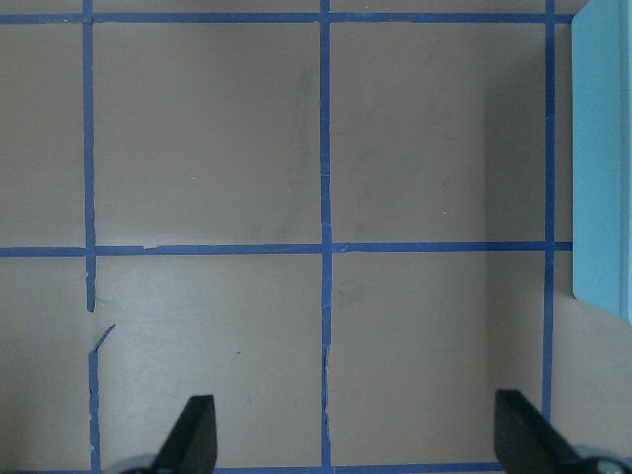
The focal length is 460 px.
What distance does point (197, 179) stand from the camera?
477mm

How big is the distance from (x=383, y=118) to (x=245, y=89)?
5.80 inches

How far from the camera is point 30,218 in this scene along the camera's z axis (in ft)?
1.553

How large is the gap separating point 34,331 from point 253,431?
0.254 m

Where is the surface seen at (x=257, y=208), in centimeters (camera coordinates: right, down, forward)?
(-6.8, -2.6, 48.0)

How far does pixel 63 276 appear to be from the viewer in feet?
1.565

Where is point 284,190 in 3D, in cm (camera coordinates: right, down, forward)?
(-3.9, -4.6, 48.0)

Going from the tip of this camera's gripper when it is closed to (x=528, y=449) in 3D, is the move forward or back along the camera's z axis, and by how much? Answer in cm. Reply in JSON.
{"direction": "back", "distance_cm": 3.8}

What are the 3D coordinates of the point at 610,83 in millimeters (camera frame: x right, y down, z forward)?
(262, -137, 412)

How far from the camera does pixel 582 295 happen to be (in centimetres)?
47.4

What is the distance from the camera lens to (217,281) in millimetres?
482

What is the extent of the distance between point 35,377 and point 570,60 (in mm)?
659

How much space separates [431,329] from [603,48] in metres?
0.318

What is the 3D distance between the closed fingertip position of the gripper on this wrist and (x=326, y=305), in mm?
327

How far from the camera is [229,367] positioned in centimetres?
48.7

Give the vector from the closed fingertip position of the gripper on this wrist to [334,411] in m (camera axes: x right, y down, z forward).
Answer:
(0.002, 0.131, 0.332)

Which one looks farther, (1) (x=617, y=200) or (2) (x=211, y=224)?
(2) (x=211, y=224)

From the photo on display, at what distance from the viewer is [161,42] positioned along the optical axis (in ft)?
1.541

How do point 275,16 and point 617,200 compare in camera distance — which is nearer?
point 617,200

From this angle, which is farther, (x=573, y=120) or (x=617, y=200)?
(x=573, y=120)

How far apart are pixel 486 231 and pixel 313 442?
0.963 ft

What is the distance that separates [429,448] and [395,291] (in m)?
0.176

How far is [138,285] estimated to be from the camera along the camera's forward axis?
48.0 cm

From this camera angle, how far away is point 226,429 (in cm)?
48.9

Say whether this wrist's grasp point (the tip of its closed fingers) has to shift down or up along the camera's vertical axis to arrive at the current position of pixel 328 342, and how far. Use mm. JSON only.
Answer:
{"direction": "down", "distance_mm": 56}
